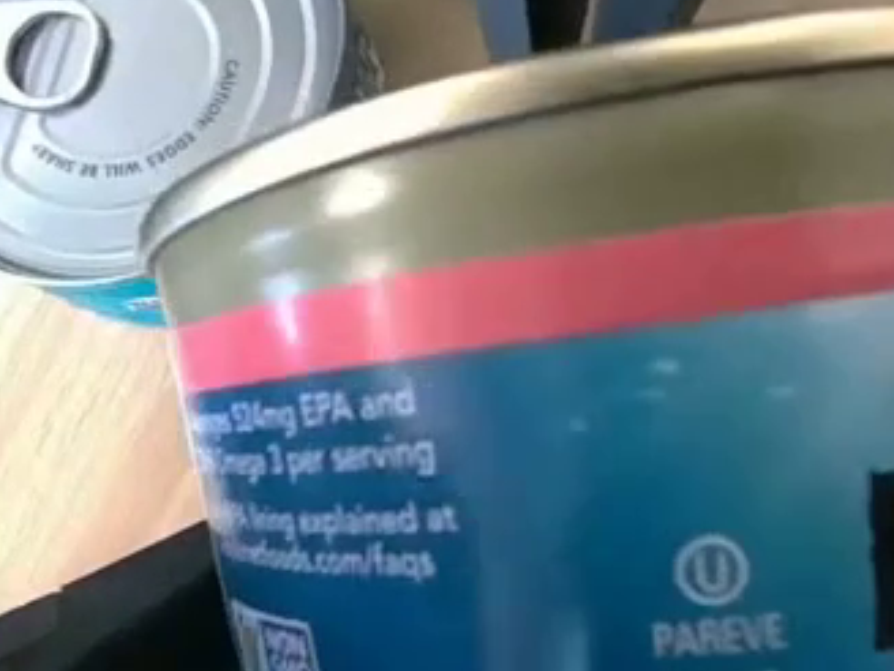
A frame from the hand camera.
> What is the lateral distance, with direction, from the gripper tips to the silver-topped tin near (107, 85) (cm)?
Around 9.3 cm to the left.
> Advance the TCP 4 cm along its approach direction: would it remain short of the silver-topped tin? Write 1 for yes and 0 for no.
1
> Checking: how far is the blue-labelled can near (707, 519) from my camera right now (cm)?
That's 5.2 cm.
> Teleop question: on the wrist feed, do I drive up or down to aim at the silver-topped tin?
Up.
